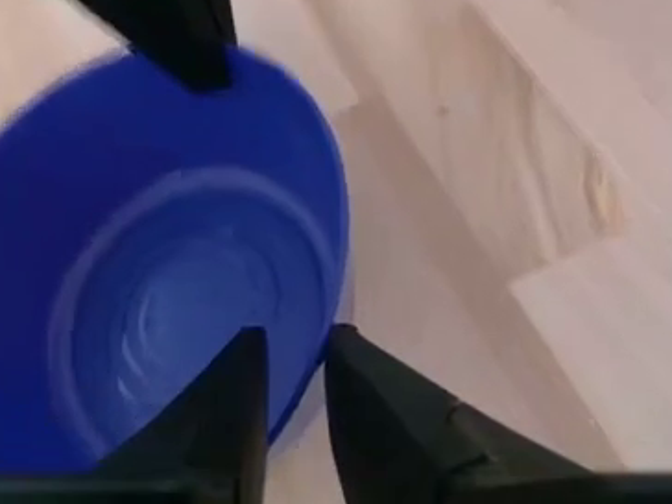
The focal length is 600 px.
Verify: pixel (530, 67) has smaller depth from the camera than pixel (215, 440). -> no
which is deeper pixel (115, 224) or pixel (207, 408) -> pixel (115, 224)
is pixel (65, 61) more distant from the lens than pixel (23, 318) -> yes
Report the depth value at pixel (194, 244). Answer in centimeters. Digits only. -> 16.5
